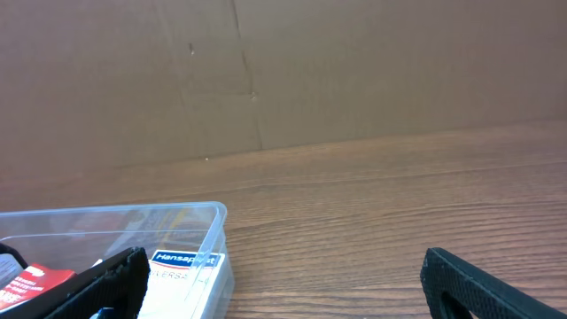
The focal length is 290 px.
**Question:** Is the surface at (15,166) at a shallower depth than the surface at (463,90)? Return a boolean.
**Answer:** false

**Question:** How far are the surface at (483,74) and the surface at (382,73) from each other? Reply in plain English.
**Answer:** Measured point to point, the surface at (483,74) and the surface at (382,73) are 19.2 centimeters apart.

**Question:** Distance of the surface at (190,244) from the lens? Reply in plain English.
**Answer:** From the viewpoint of this photo, the surface at (190,244) is 33.0 centimeters away.

**Question:** Depth to the surface at (483,74), please. Reply in plain English.
**Answer:** The distance from the camera to the surface at (483,74) is 54.6 centimeters.

**Question:** i need the depth for the surface at (382,73)
Reply in plain English.
**Answer:** The distance between the lens and the surface at (382,73) is 55.7 centimeters.

**Question:** In terms of depth, which comes first from the camera: the surface at (81,77) or the surface at (483,177)? Reply in plain English.
**Answer:** Measured from the camera, the closer of the surface at (81,77) and the surface at (483,177) is the surface at (483,177).

